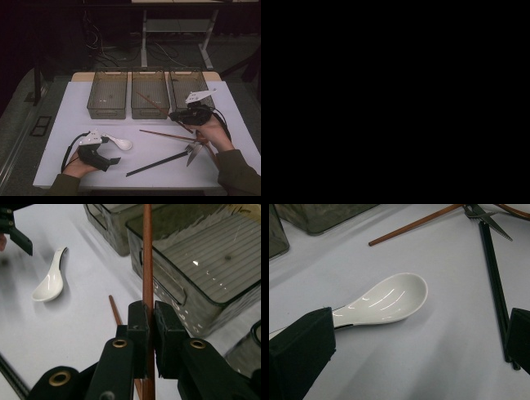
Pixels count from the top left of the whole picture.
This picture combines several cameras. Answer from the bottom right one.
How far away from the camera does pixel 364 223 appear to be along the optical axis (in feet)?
0.775

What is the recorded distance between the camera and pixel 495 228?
282 millimetres

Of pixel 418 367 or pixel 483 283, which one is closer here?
pixel 418 367

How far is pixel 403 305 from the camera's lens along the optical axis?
5.83 inches

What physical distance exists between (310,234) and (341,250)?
0.044m

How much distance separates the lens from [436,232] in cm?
25.1

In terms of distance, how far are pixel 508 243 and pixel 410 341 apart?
23.0cm

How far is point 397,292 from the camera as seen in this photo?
154 mm

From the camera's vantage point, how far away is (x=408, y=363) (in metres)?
0.129

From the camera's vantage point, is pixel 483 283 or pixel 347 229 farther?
pixel 347 229

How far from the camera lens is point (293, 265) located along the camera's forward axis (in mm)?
172

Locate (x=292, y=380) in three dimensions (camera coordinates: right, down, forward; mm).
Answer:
(-35, 25, 58)

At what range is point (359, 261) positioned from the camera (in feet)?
0.620

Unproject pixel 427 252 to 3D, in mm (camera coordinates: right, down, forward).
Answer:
(34, -61, 217)

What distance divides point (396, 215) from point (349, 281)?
14.9 centimetres

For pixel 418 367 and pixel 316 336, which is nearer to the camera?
pixel 316 336

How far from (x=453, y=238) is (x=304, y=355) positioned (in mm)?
240
